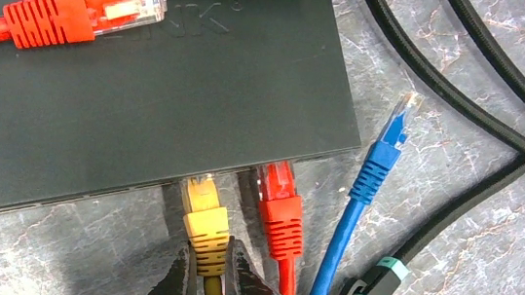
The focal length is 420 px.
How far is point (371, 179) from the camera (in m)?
0.153
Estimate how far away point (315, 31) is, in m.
0.142
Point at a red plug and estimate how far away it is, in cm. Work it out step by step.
Position in the image: (280, 205)
Edges: (268, 237), (302, 229)
Span in the image = √((302 - 268)² + (237 - 229)²) = 35 px
Real span ≈ 1.2 cm
Depth = focal length · real span / span in the image = 420 · 1.2 / 35 = 14.4 cm
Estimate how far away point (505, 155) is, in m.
0.196
